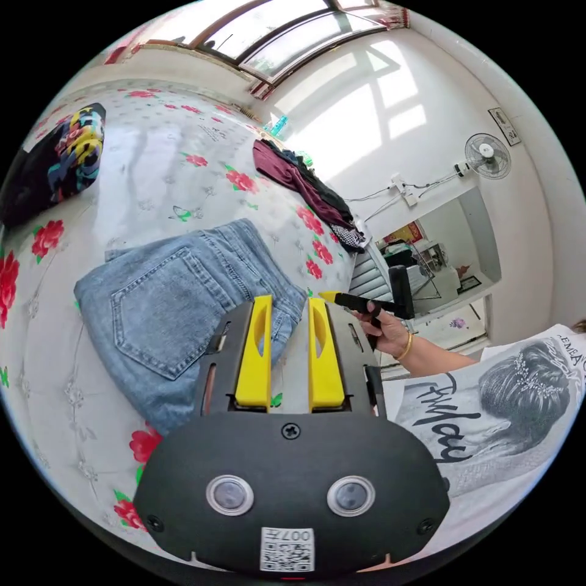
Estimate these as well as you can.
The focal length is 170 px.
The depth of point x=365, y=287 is 187 cm.
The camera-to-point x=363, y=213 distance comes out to 151 cm.
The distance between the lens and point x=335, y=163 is 138 cm.
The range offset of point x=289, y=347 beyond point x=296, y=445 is 31 cm.
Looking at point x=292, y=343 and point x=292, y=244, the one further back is point x=292, y=244.
